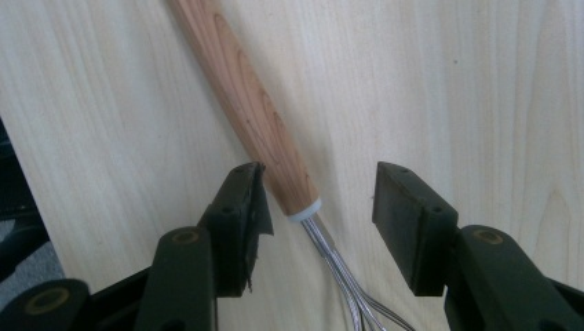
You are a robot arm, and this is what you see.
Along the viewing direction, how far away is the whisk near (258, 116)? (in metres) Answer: Approximately 0.124 m.
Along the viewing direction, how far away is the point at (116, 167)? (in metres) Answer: Approximately 0.143 m.
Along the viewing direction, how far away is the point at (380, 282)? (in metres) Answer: Approximately 0.163 m.
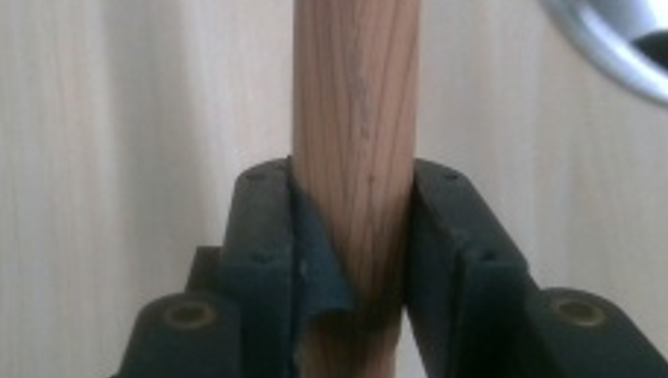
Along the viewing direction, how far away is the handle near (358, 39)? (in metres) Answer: Approximately 0.086 m.
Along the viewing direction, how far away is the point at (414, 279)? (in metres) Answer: Approximately 0.094 m.
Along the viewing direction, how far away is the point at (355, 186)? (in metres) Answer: Approximately 0.092 m.
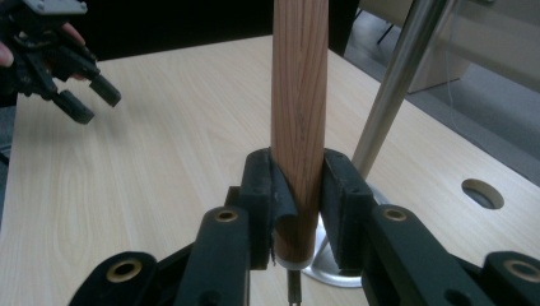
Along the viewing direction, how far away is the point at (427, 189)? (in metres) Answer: Approximately 0.353 m.
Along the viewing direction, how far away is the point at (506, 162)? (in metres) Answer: Approximately 1.266 m.
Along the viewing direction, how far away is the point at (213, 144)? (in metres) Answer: Approximately 0.384 m.
